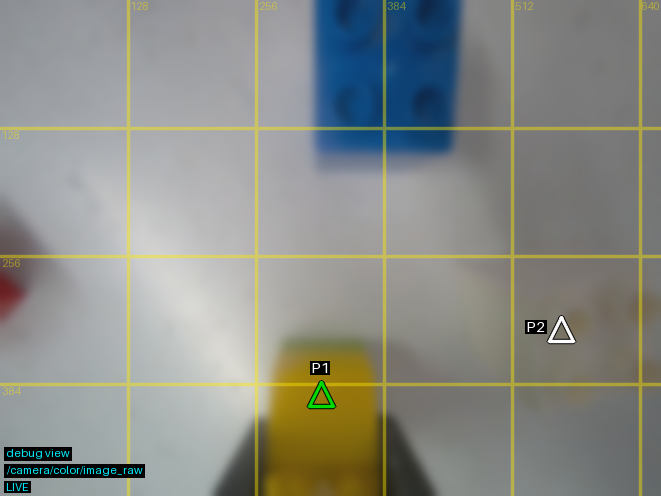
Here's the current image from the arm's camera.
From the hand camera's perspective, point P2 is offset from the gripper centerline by four centimetres up.
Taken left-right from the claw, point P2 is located six centimetres right.
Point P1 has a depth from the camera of nine centimetres.
